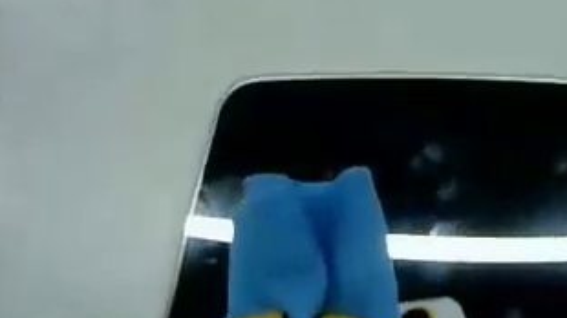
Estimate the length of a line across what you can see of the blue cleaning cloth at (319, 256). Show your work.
Physical size ≈ 5.0 cm
Edges: (229, 263), (386, 252)
Size in the image = sqrt((386 - 229)^2 + (263 - 252)^2) = 157 px
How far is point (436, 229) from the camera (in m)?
0.129
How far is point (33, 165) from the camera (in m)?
0.226
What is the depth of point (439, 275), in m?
0.121
